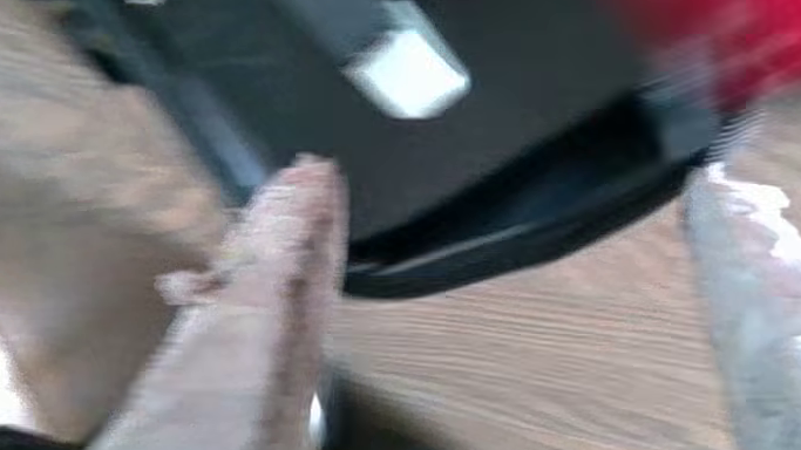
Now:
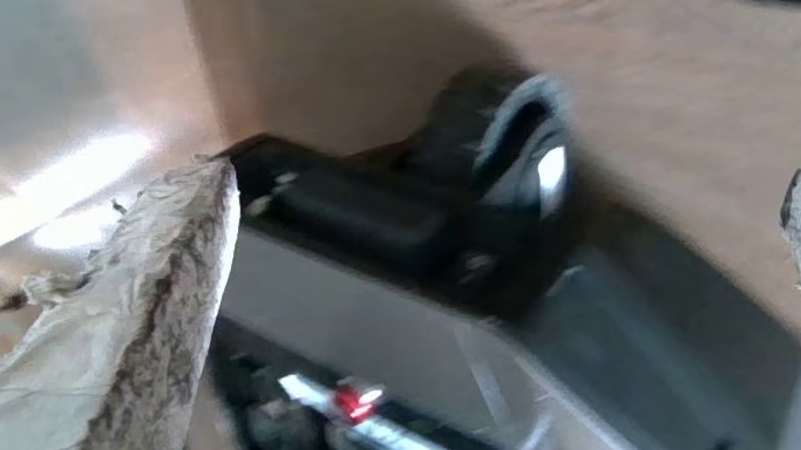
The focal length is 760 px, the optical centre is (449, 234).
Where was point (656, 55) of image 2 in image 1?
hidden
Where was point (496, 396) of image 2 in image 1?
out of view
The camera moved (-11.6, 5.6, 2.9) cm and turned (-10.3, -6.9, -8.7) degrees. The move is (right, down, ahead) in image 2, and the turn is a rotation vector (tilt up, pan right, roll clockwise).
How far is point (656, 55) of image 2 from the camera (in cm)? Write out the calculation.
In image 1: hidden, so can't triangulate
Depth by eye ≈ 49.8 cm
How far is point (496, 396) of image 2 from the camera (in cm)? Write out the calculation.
In image 1: out of view, so can't triangulate
Depth by eye ≈ 37.4 cm
